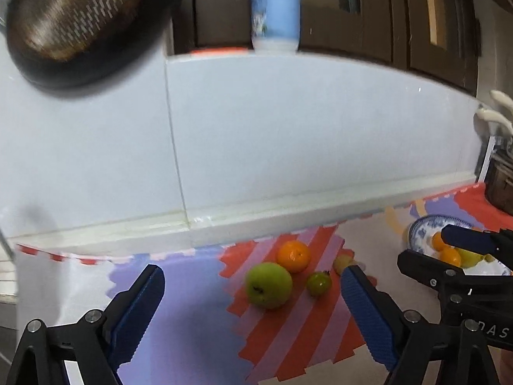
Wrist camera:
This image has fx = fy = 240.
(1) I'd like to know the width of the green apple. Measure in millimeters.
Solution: 49 millimeters.
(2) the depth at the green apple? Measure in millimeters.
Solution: 221 millimeters.
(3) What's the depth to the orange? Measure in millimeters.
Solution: 267 millimeters.
